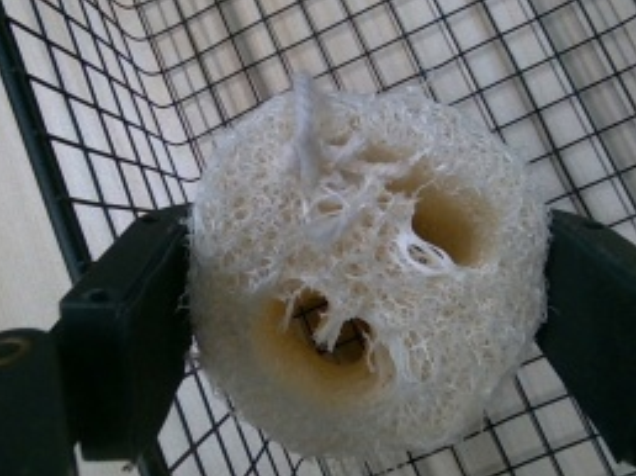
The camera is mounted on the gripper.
Query: To pick up the pale loofah sponge, how wide is it across? Measure in mm. A rough figure will do. Just the number.
Result: 48
